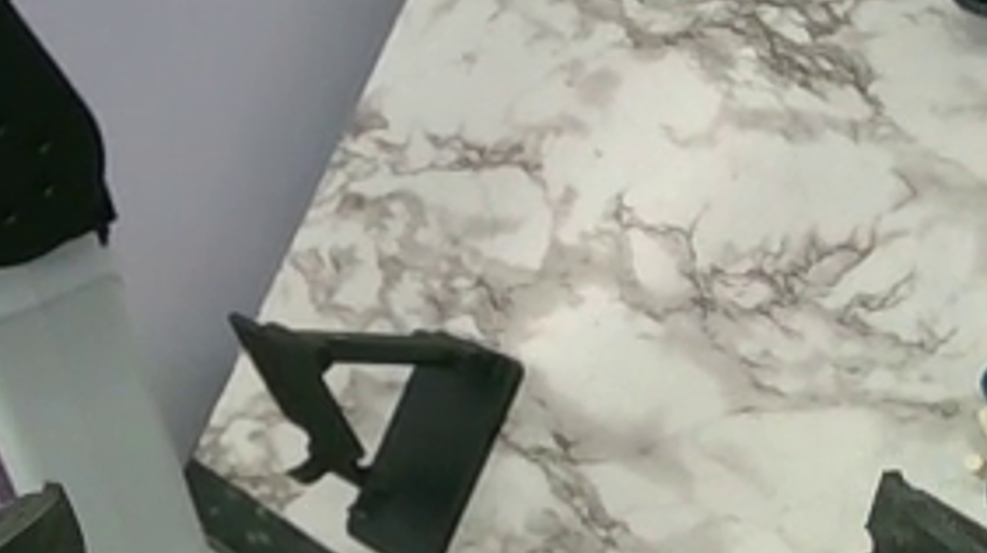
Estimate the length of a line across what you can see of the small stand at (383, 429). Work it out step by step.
True span ≈ 11.4 cm
Edges: (260, 375), (480, 473)
Span in the image = sqrt((480 - 260)^2 + (473 - 375)^2) = 241 px
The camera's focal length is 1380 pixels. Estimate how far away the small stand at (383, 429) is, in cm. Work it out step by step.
Distance from the camera = focal length * true span / span in the image = 1380 * 11.4 / 241 = 65.3 cm
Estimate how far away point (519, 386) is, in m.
0.662
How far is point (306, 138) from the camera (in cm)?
87.6
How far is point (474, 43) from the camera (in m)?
0.786
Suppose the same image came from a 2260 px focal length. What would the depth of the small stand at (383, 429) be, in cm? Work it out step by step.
Distance from the camera = focal length * true span / span in the image = 2260 * 11.4 / 241 = 106.9 cm
